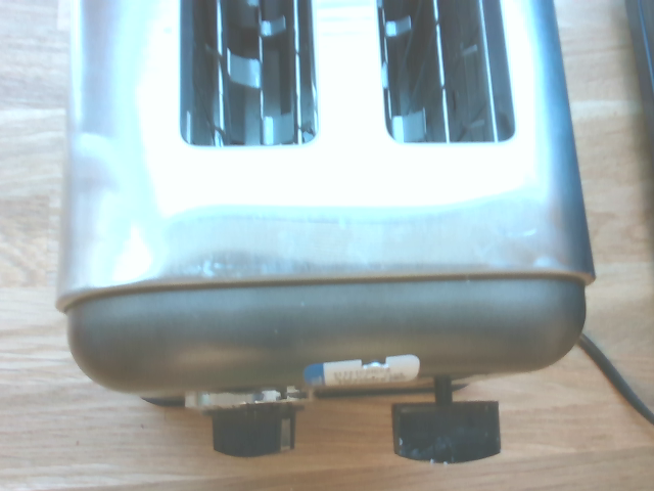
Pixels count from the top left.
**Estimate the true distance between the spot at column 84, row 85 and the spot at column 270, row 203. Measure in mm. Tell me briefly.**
The spot at column 84, row 85 and the spot at column 270, row 203 are 64 mm apart.

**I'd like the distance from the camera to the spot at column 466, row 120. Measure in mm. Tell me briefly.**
The depth of the spot at column 466, row 120 is 209 mm.

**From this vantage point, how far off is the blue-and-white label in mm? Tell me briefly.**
Along the camera's viewing axis, the blue-and-white label is 172 mm out.

